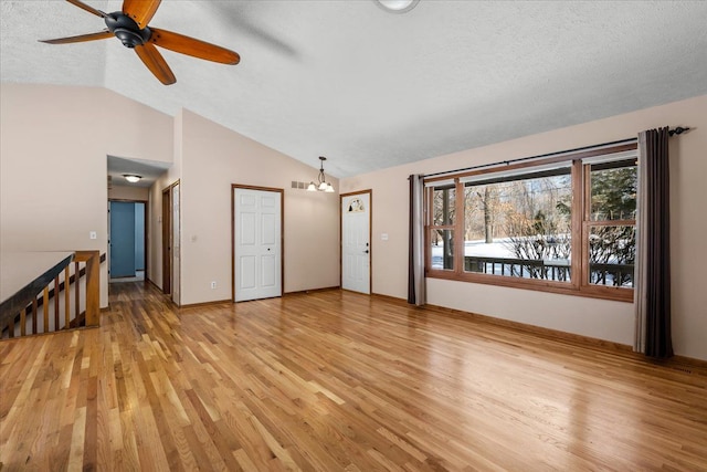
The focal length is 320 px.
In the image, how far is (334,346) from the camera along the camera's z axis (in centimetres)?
350

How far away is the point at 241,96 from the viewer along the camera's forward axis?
4445 millimetres

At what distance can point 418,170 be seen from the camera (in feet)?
18.0

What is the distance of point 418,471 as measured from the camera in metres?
1.67

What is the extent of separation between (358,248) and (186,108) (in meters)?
3.98

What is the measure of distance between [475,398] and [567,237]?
102 inches

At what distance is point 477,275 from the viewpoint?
4.71 metres

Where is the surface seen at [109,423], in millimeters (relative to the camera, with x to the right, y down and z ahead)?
(-1588, 1224, 2062)

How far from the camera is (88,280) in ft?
14.0

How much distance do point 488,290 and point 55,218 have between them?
6556 millimetres

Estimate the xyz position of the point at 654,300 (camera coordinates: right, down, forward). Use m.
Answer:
(2.92, 0.62, 3.07)

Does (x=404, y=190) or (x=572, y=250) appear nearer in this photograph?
(x=572, y=250)

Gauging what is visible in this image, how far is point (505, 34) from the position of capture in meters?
2.62

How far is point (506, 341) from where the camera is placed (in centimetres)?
371

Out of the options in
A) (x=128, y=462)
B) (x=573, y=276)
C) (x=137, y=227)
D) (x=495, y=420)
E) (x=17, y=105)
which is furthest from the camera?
(x=137, y=227)

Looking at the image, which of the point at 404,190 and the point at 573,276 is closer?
the point at 573,276

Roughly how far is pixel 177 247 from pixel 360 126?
3738 millimetres

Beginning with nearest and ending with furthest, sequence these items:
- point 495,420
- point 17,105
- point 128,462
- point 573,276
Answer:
point 128,462, point 495,420, point 573,276, point 17,105

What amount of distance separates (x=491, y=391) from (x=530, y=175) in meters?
2.98

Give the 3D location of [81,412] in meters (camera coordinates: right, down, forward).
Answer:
(-1.88, 1.22, 2.19)

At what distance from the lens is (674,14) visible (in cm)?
223

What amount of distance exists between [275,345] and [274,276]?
9.08 ft
